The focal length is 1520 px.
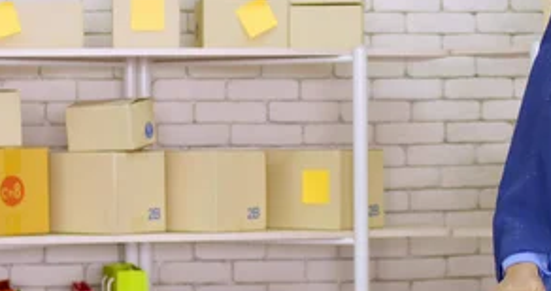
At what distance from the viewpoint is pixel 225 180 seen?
4.51 meters

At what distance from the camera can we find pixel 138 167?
4431mm

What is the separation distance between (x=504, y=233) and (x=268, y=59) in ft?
7.07

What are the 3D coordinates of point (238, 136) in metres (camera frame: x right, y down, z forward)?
(-0.12, -0.03, 4.94)

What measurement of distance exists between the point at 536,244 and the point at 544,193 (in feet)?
0.29

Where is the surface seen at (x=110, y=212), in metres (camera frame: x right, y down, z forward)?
(-0.48, 0.19, 4.43)

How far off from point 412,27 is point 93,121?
1.16m

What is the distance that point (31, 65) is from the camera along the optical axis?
479 cm

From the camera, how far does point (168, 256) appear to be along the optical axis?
4915 mm

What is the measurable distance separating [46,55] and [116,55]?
0.20 meters

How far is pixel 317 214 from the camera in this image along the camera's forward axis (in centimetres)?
456

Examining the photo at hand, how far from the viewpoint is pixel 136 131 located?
4.42m

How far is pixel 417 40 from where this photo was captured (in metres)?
4.98

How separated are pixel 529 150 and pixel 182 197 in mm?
2041

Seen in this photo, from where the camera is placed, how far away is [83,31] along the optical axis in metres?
4.83

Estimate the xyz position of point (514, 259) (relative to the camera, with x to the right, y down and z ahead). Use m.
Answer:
(0.40, 0.19, 2.55)

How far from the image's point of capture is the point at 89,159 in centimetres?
444

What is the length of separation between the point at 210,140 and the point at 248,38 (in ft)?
1.80
